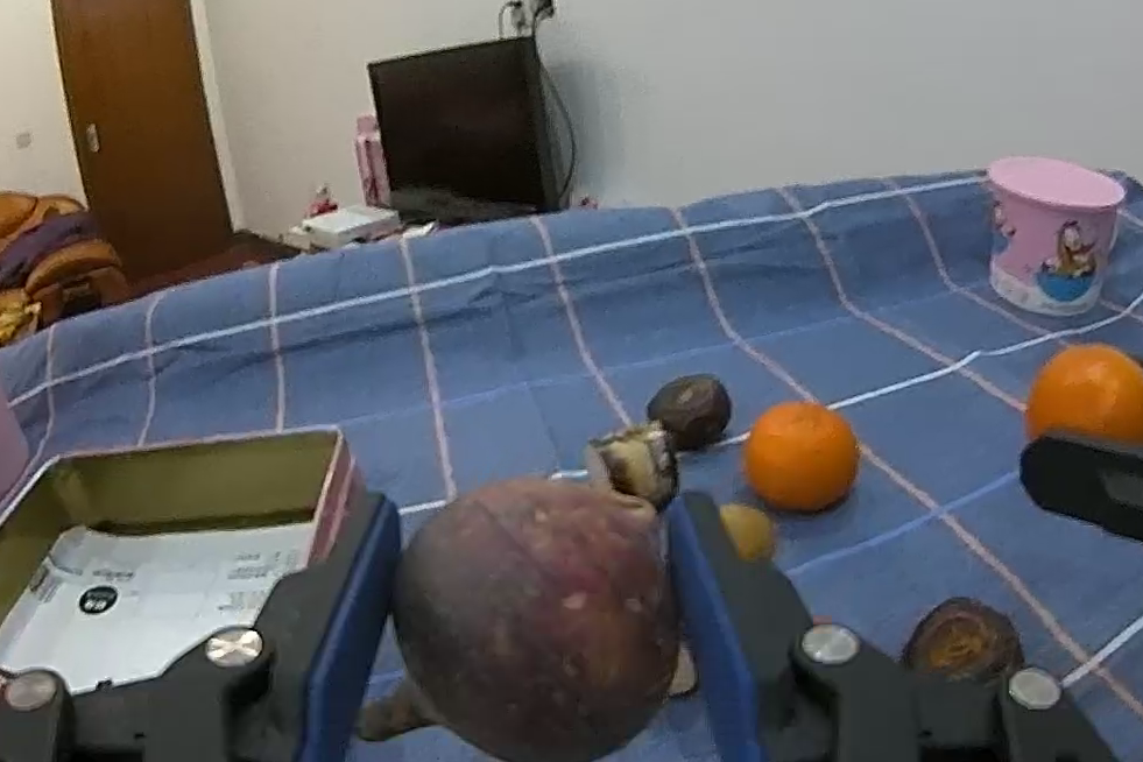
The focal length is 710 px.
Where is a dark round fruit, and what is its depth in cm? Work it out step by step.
Position in the image: (690, 410)
Edge pixels: (668, 383), (720, 440)
Size in pixels = sqrt((720 - 668)^2 + (440 - 383)^2) = 77 px
Actual size ≈ 3.6 cm
Depth = focal length * actual size / size in pixels = 710 * 3.6 / 77 = 33.2 cm
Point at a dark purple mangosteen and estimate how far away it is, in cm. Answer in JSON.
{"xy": [541, 630], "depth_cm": 9.1}
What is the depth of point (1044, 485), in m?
0.119
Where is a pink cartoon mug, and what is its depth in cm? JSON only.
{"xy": [1056, 233], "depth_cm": 35.4}
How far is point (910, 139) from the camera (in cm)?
107.5
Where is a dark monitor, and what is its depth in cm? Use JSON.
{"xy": [464, 128], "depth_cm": 186.1}
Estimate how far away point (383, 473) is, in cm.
32.3
